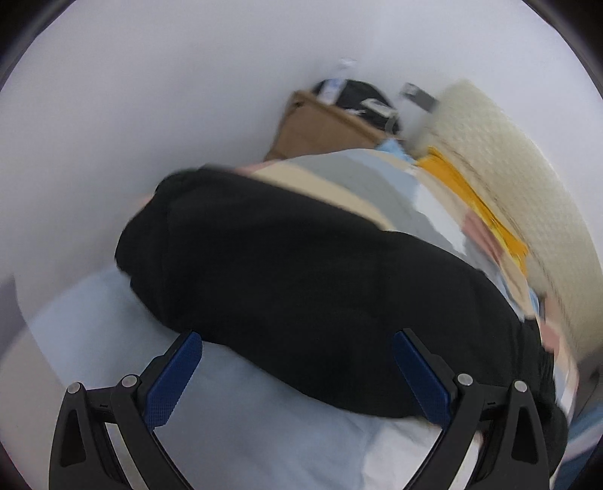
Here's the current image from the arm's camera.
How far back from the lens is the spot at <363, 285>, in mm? 169 mm from the camera.
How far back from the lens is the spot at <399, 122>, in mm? 947 mm from the camera.
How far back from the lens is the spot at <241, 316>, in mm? 131 mm from the camera.
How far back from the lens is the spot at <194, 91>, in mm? 480 mm from the camera.
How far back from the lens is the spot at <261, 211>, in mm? 155 mm from the camera.
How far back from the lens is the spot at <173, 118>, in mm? 502 mm from the camera.
